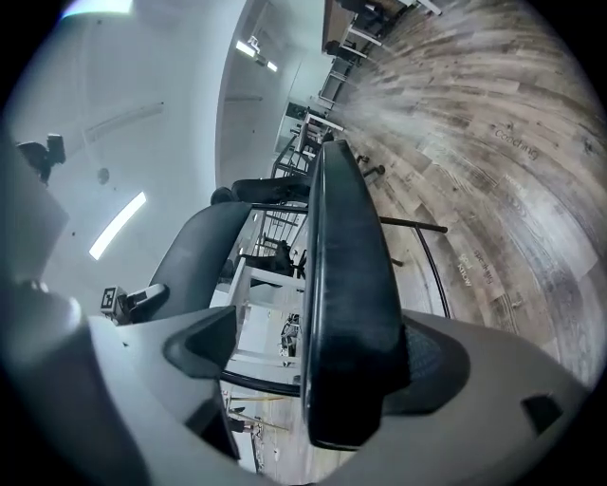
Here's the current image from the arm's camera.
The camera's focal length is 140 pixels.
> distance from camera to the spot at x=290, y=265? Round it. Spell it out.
one hundred ninety centimetres
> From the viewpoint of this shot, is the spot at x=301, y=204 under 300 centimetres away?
yes
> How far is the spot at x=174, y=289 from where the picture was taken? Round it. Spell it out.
twenty-eight centimetres
